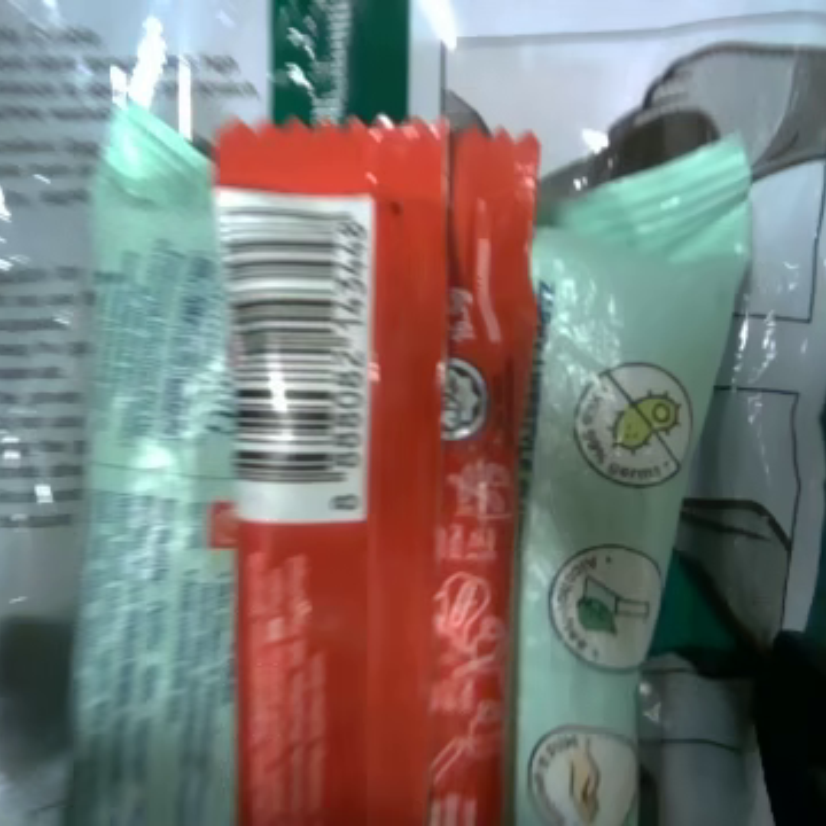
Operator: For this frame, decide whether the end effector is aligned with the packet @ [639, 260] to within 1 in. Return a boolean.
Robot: False
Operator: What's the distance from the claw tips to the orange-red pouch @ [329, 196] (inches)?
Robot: 2.3 in
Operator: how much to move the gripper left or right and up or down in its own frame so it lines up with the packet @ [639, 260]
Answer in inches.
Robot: Right 1.2 in, up 2.1 in
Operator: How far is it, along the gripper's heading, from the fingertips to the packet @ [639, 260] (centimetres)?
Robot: 0.8 cm
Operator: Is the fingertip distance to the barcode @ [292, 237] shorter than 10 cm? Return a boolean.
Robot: True
